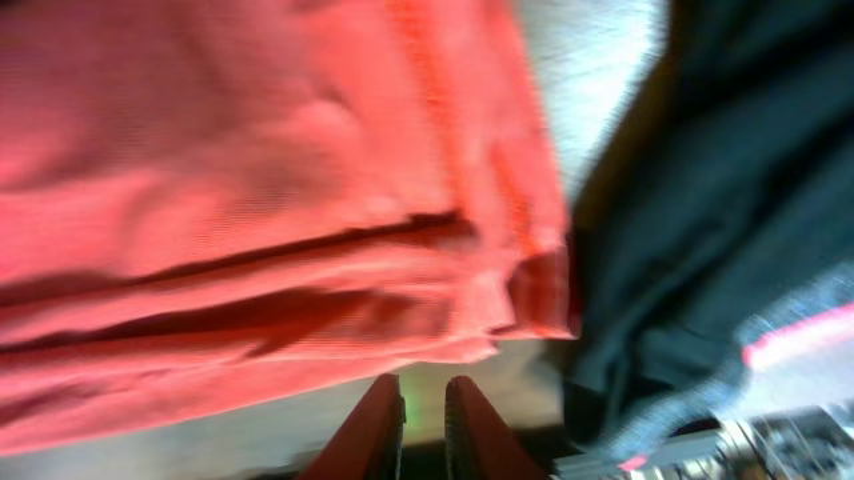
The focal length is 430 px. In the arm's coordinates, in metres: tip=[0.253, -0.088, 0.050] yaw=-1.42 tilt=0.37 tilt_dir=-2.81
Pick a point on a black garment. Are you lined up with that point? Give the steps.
Black garment: at (725, 228)
Where the gripper would land: (413, 258)
Gap right in the image ≈ 0.090 m
Gap up in the image ≈ 0.007 m
Image right, in the arm's axes = (cos(yaw), sin(yaw)) = (cos(-1.42), sin(-1.42)) = (0.150, -0.989)
Image up, in the arm's axes = (-sin(yaw), cos(yaw)) = (0.989, 0.150)
Move = gap right × image right + gap up × image up = 0.090 × (0.150, -0.989) + 0.007 × (0.989, 0.150) = (0.020, -0.088) m
Goal = tip + move = (0.253, -0.088) + (0.020, -0.088) = (0.273, -0.176) m
Distance to move = √(0.020² + (-0.088)²) = 0.090 m
Lined up (within 0.02 m)? 0.090 ≥ 0.02, so no
